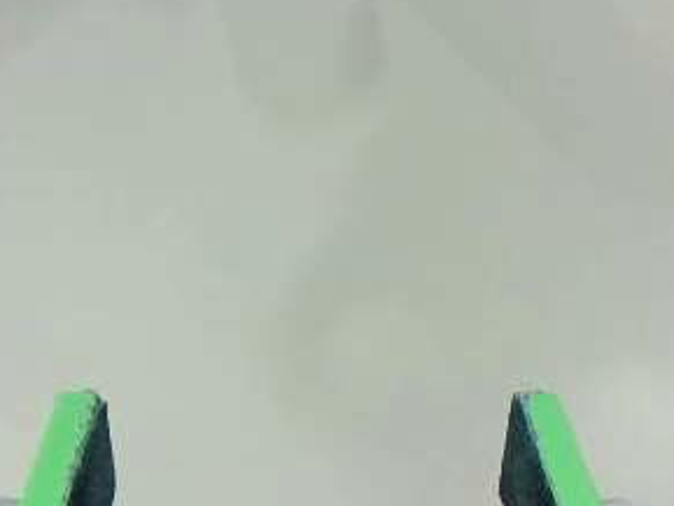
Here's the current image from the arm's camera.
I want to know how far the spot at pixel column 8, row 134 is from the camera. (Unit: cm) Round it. Roughly 30 centimetres from the viewpoint.
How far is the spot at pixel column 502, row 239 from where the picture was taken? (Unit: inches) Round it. About 13 inches.
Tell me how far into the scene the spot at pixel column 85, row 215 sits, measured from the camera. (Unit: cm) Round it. Around 31 centimetres.
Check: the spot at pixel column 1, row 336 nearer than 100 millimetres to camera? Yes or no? no
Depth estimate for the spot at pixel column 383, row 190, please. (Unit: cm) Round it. Its depth is about 32 centimetres.
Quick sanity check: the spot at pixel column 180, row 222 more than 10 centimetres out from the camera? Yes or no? yes
